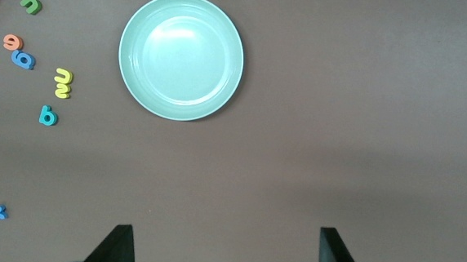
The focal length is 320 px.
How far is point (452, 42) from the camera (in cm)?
52.7
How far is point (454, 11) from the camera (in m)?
0.519
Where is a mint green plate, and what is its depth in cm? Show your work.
Location: (180, 46)
Edge pixels: (136, 12), (226, 102)
Size in the image = sqrt((226 - 136)^2 + (102 - 12)^2) = 127 px
Physical size ≈ 19.8 cm
Distance = focal length * physical size / size in the image = 320 * 19.8 / 127 = 49.9 cm
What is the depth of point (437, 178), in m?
0.563
